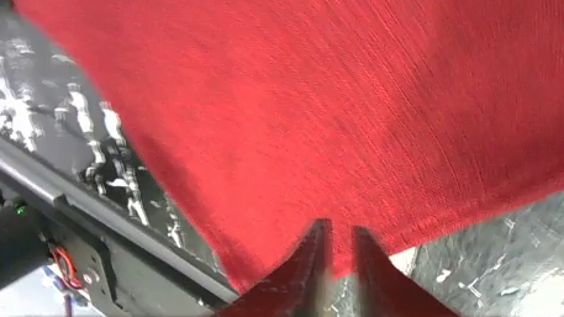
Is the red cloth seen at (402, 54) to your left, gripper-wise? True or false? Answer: false
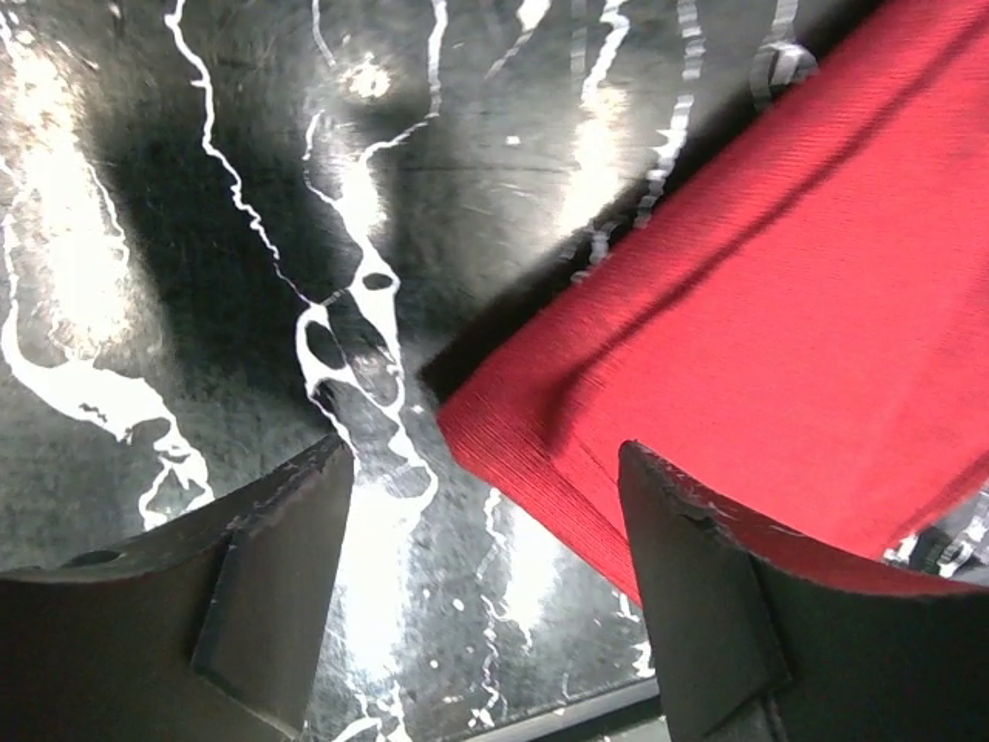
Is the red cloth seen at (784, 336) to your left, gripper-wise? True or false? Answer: false
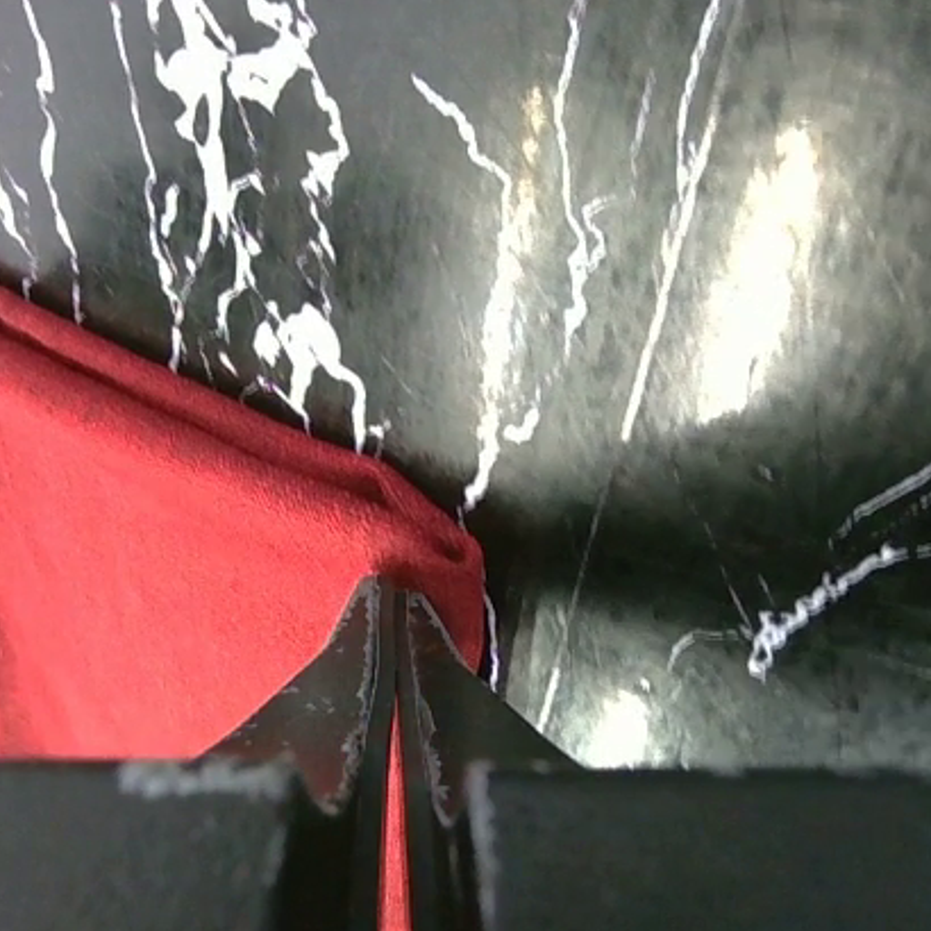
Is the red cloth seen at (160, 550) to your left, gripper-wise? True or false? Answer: true
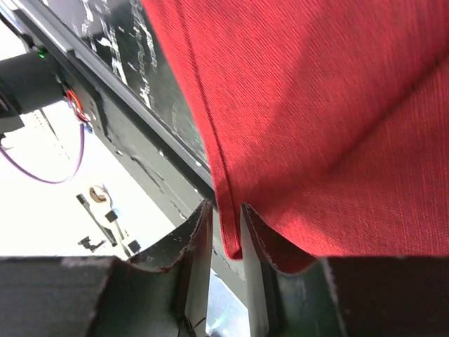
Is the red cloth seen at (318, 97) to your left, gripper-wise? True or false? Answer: false
